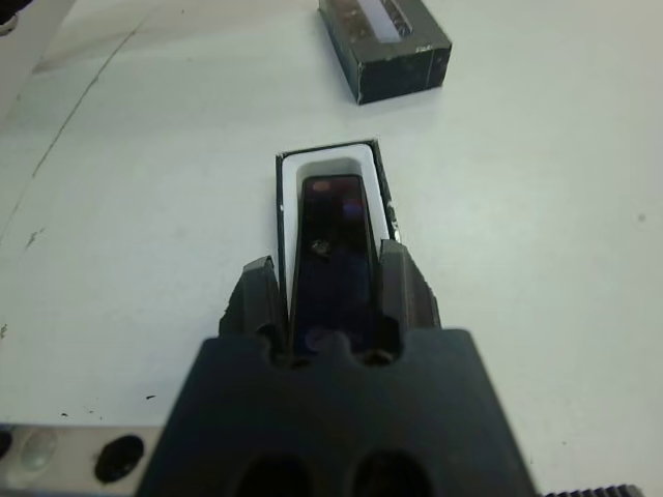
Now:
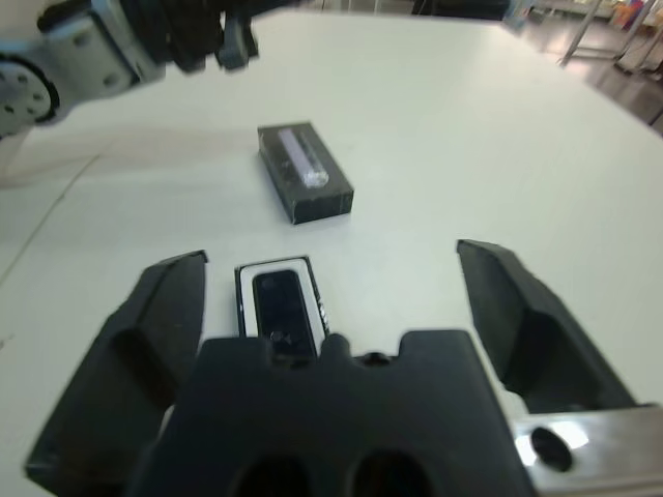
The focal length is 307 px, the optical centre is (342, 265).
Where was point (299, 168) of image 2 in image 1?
[371, 18]
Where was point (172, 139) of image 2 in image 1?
[215, 3]
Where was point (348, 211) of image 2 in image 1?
[438, 84]
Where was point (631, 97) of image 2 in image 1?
out of view
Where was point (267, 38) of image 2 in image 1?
out of view
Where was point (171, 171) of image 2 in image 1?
[211, 41]
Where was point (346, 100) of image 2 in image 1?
out of view
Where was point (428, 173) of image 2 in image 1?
[566, 29]
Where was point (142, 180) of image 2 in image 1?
[179, 55]
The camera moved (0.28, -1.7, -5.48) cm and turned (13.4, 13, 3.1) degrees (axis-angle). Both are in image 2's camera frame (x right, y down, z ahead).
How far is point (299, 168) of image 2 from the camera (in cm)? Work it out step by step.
Same point in image 1: (371, 18)
Lens distortion: small
With the camera's turn undone = (371, 18) rotated by (-13.4, -13, -3.1) degrees = (292, 118)
Parallax in y = 118 - 168 = -50 px
Pixels from centre = 118 - 265 = -147 px
Depth = (focal length * move down - pixels from centre * move ahead) / parallax = (307 * (-1.7) - (-147) * (-5.48)) / (-50) = (-521.9 - 805.56) / (-50) = -1327.46 / (-50) = 26.5 cm
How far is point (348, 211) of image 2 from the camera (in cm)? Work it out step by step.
Same point in image 1: (438, 84)
Lens distortion: small
With the camera's turn undone = (438, 84) rotated by (-13.4, -13, -3.1) degrees = (353, 173)
Parallax in y = 173 - 211 = -38 px
Pixels from centre = 173 - 265 = -92 px
Depth = (focal length * move down - pixels from centre * move ahead) / parallax = (307 * (-1.7) - (-92) * (-5.48)) / (-38) = (-521.9 - 504.16) / (-38) = -1026.06 / (-38) = 27.0 cm
